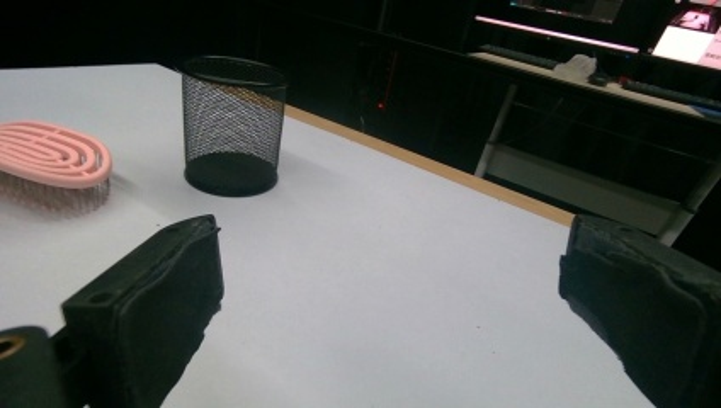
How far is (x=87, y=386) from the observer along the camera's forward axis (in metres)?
0.055

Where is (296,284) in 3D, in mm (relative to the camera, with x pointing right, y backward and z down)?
(-41, -242, 53)

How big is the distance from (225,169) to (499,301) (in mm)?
238

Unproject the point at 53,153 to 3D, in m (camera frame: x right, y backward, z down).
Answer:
(-0.216, -0.258, -0.035)

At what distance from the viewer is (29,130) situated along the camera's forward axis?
27.5 cm

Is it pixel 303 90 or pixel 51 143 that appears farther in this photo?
pixel 303 90

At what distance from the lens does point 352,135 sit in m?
0.572

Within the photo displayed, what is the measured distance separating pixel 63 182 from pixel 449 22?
162.4cm

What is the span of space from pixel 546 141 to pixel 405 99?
2.352 feet

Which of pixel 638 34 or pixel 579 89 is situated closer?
pixel 579 89

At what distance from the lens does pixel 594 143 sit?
1.521m

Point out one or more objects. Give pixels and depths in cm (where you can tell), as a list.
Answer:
- hairbrush (53, 162): 25.0 cm
- mesh cup (232, 124)

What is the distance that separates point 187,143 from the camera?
31.0 cm

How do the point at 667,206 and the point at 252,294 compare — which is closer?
the point at 252,294

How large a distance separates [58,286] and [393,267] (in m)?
0.206

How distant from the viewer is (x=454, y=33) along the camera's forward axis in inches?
60.24

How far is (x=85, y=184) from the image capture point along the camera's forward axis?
0.247 metres

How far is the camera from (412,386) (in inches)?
7.67
